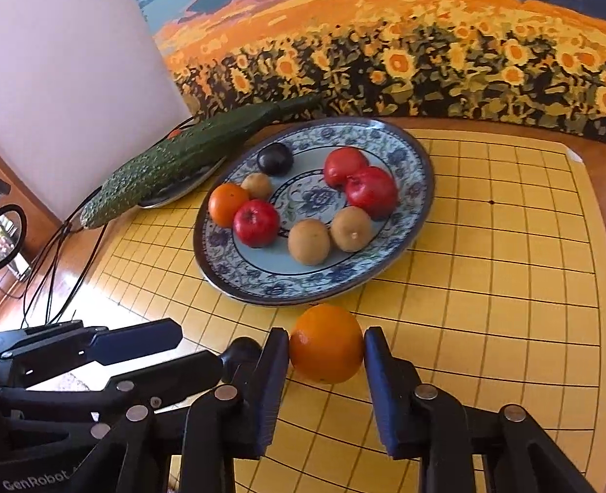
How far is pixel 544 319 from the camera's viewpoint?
0.113 m

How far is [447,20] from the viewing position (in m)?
0.164

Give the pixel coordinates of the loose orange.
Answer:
[326, 343]

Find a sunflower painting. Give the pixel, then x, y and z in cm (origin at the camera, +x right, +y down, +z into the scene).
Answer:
(400, 29), at (7.5, -17.9, 18.9)

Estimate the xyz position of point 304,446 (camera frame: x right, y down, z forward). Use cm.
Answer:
(-0.1, 9.8, 12.3)

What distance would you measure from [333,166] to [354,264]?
68 mm

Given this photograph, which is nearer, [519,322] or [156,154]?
[519,322]

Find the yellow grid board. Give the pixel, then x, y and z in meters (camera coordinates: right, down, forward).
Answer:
(498, 273), at (0.106, 0.014, 0.138)

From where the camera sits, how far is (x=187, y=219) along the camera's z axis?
266 millimetres

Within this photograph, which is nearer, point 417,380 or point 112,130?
point 417,380

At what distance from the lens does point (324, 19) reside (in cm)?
20.7

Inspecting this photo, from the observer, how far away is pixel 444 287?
14.6 cm

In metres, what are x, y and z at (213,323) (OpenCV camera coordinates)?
(-0.060, 0.050, 0.186)

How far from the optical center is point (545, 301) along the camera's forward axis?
4.61 inches

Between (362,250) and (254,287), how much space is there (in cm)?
6.7

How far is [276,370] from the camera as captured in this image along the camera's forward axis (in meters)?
0.094

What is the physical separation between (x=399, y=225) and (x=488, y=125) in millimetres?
152

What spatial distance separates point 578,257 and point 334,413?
0.165 meters

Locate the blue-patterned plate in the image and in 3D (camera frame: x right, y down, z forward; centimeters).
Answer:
[390, 242], at (4.8, -0.3, 16.1)

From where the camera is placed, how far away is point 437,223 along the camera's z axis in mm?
170

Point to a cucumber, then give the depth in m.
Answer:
(190, 160), 0.257 m

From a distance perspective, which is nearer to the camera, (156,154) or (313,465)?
(313,465)
